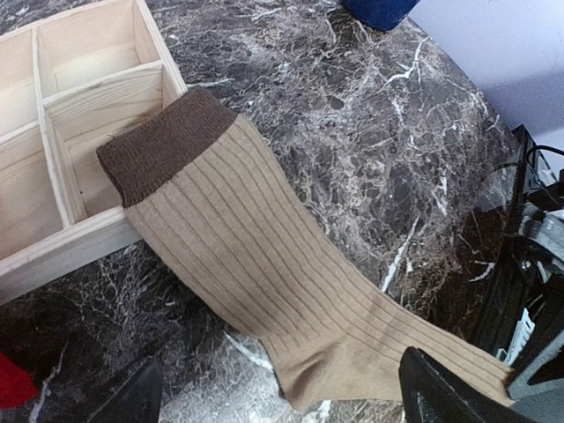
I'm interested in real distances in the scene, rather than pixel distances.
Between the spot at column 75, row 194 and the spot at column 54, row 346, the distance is 9.1cm.
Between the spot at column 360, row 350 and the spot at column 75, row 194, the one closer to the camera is the spot at column 75, row 194.
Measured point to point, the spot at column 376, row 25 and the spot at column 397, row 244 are 27.4cm apart.
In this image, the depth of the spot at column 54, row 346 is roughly 13.3cm.
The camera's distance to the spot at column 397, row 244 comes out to 22.8cm.
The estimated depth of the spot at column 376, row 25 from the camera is 31.3cm.
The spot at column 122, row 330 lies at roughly 15.1cm from the camera.
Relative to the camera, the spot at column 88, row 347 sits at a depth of 14.1cm.
